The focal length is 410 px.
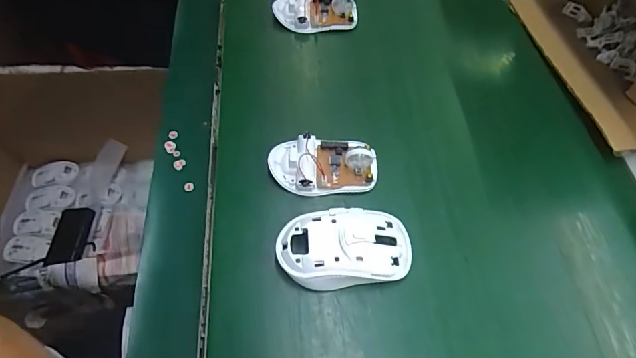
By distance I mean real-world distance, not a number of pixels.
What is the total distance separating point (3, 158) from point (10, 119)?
0.096 m

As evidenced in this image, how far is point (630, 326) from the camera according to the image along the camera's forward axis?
1.059ft

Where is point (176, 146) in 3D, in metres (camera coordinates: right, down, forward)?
(-0.132, -0.031, 0.387)

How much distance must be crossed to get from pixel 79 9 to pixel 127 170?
0.387 m

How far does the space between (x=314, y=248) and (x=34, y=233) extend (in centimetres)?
84.0

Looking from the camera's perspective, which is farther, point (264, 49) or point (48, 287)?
point (48, 287)

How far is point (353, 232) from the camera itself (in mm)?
316

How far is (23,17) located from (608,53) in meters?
0.960

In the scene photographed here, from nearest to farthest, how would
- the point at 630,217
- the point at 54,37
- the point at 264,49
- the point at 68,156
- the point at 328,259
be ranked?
1. the point at 328,259
2. the point at 630,217
3. the point at 264,49
4. the point at 54,37
5. the point at 68,156

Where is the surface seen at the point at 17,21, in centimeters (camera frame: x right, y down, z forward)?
(-57.9, -30.4, 79.6)

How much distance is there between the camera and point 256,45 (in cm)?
49.3

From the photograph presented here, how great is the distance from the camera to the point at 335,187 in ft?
1.198

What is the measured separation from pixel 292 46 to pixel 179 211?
0.230 m

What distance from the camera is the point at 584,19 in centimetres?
49.9

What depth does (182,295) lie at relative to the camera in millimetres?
325

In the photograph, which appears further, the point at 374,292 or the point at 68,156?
the point at 68,156

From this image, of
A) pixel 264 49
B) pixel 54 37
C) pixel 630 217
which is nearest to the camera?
pixel 630 217

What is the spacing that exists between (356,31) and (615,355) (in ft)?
1.265

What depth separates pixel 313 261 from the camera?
0.310 m

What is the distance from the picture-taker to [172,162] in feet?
1.239

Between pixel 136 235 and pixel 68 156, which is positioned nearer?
pixel 136 235

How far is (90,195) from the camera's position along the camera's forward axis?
94.3 cm

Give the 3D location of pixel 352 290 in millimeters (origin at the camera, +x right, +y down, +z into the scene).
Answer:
(27, 88, 328)
